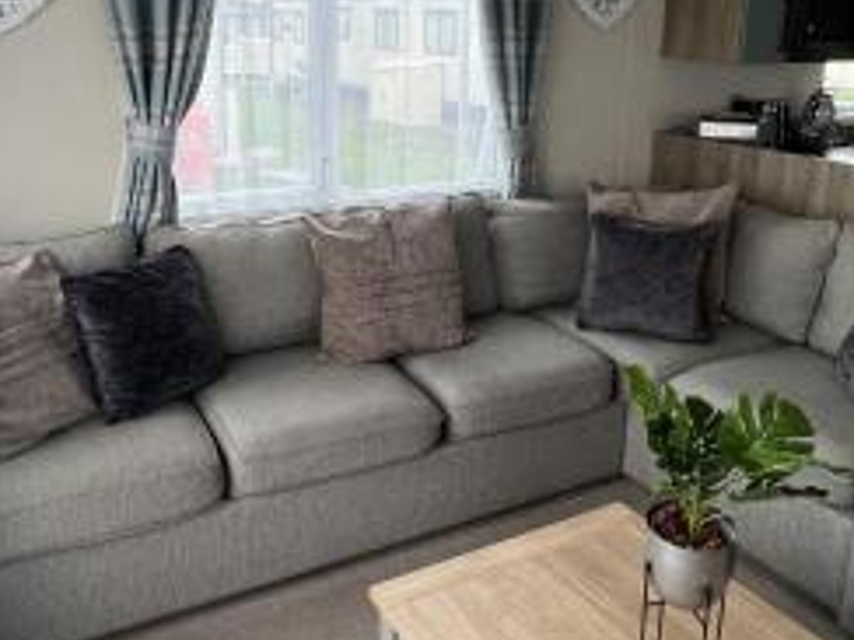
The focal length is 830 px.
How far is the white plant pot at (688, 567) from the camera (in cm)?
135.3
